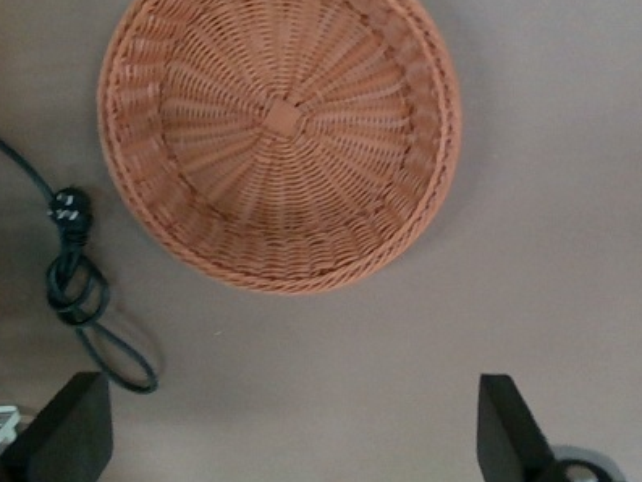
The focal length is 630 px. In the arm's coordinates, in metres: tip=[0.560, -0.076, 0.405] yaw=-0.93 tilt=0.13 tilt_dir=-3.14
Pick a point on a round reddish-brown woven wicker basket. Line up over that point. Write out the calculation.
Round reddish-brown woven wicker basket: pixel (278, 97)
Spot straight below the gripper: (363, 123)
Offset right in the image ≈ -0.072 m
Offset up in the image ≈ 0.022 m
Image right, in the arm's axes = (cos(yaw), sin(yaw)) = (cos(-0.93), sin(-0.93)) = (0.598, -0.802)
Image up, in the arm's axes = (-sin(yaw), cos(yaw)) = (0.802, 0.598)
Move = offset right × image right + offset up × image up = -0.072 × (0.598, -0.802) + 0.022 × (0.802, 0.598) = (-0.025, 0.071) m
Goal = tip + move = (0.560, -0.076) + (-0.025, 0.071) = (0.535, -0.005) m
Distance to move = √((-0.025)² + 0.071²) = 0.075 m
Lined up already (within 0.02 m)? 0.075 ≥ 0.02, so no
